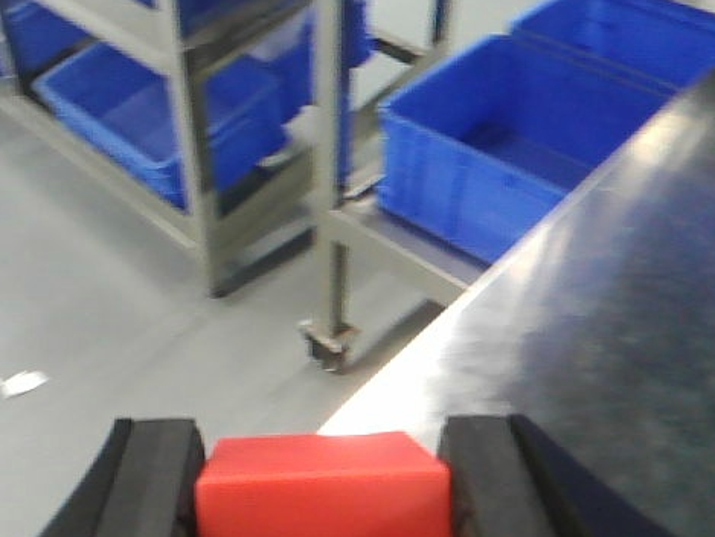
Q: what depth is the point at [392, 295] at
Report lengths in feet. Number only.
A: 4.9
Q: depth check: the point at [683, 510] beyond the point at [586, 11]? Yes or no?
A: No
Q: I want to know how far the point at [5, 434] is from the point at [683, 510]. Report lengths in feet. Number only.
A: 3.8
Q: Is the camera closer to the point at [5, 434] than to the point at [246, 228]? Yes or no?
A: Yes
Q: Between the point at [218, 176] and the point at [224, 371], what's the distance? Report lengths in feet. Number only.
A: 1.2
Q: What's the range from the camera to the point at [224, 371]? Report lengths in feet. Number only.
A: 4.4
